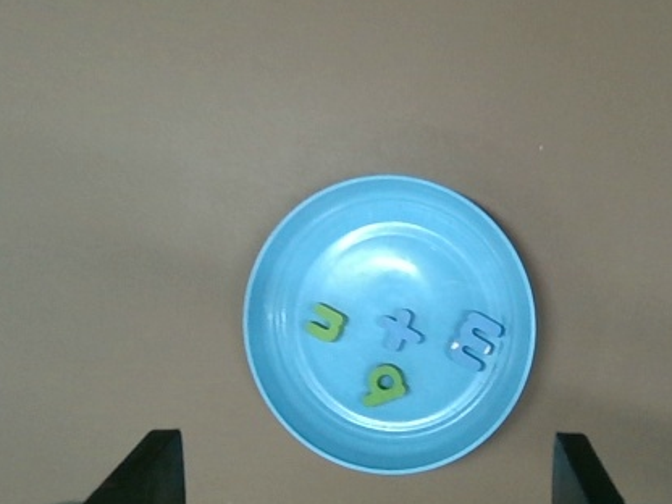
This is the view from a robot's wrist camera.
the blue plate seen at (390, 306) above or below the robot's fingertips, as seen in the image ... Above.
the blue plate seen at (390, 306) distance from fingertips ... 0.276 m.
